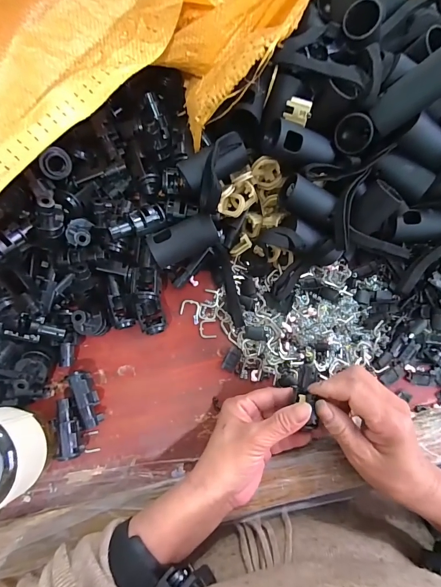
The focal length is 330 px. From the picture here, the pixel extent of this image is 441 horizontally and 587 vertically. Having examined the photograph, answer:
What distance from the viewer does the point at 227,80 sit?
27.6 centimetres

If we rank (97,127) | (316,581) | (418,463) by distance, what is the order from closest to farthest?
(316,581)
(418,463)
(97,127)

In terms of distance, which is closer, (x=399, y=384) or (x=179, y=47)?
(x=179, y=47)

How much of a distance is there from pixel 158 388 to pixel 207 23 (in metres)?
0.317

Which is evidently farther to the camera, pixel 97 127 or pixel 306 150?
pixel 97 127

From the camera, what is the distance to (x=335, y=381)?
0.257 m

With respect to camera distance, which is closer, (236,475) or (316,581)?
(316,581)

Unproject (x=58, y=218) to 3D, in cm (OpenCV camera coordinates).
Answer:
(-14.2, -6.5, 29.2)

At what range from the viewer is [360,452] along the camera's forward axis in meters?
0.242

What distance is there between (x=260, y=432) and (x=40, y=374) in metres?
0.204

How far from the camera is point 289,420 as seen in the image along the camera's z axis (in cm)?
25.5

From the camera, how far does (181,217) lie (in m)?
0.311

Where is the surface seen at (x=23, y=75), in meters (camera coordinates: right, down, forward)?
(-0.150, -0.165, 0.261)

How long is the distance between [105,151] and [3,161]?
0.110 m

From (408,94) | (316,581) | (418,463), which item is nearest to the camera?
(316,581)

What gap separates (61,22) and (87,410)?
32.3 cm

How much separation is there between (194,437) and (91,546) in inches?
4.59

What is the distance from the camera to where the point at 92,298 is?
0.316m

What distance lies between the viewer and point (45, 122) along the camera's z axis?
0.249 meters

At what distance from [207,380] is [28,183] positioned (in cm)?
24.5

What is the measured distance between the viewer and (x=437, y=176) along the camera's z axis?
0.303 metres

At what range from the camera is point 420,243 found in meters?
0.337

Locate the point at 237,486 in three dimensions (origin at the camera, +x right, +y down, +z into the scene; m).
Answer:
(0.014, 0.152, 0.247)
